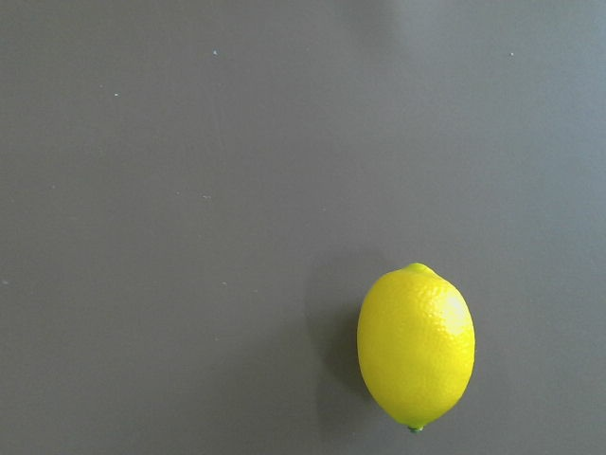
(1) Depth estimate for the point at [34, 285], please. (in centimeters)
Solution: ~26.5 centimeters
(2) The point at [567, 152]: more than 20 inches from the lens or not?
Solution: No
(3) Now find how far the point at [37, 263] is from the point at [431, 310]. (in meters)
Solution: ~0.234 meters
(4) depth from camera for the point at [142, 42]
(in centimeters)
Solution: ~30.4 centimeters
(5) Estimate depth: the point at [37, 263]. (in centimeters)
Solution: ~26.8 centimeters
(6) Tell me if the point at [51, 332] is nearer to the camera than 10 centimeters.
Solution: No
